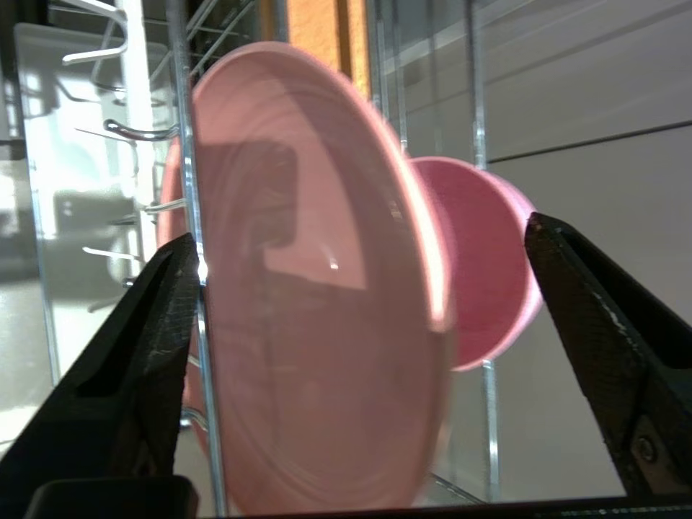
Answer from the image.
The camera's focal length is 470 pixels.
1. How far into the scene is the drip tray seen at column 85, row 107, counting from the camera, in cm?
About 47.9 cm.
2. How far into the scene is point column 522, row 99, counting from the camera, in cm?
About 40.5 cm.
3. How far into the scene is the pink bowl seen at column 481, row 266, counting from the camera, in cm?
About 26.7 cm.
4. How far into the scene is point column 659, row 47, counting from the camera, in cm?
About 31.7 cm.
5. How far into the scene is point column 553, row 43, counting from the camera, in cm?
About 36.6 cm.
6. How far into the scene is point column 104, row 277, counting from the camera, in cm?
About 49.8 cm.
